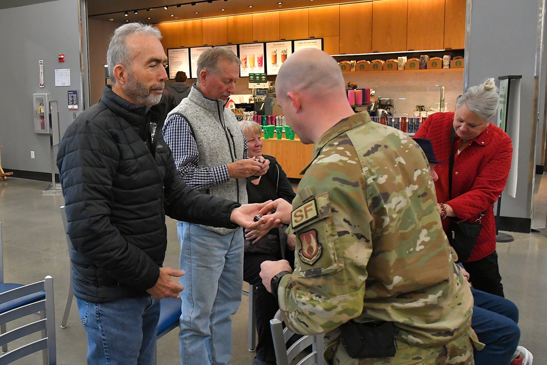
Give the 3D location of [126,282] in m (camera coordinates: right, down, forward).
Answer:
(-0.51, 0.34, 1.63)

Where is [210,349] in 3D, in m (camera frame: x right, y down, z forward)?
(-0.33, 0.87, 2.46)

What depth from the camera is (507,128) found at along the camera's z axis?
545 cm

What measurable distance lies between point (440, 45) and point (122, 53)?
8221 mm

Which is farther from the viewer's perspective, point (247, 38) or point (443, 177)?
point (247, 38)

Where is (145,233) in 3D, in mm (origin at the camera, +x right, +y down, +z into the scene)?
(-462, 184, 1714)

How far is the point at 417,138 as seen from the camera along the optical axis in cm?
254

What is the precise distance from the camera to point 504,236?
5.53 meters

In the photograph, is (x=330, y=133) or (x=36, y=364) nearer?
(x=330, y=133)

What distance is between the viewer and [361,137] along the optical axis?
124 cm

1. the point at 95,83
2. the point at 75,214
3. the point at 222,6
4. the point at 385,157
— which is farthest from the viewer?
the point at 95,83

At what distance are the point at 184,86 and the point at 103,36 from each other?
8581 mm

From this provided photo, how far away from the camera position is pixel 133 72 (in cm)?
168

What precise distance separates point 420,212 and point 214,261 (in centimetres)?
131

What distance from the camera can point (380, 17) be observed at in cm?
920

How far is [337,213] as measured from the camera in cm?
116

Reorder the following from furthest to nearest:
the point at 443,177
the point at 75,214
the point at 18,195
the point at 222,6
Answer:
the point at 222,6, the point at 18,195, the point at 443,177, the point at 75,214

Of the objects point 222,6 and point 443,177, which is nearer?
point 443,177

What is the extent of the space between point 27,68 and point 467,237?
8.83m

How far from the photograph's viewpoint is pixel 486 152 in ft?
8.71

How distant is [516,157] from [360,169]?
486 cm

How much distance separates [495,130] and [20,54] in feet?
29.4

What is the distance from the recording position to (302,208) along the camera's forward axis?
3.92 feet
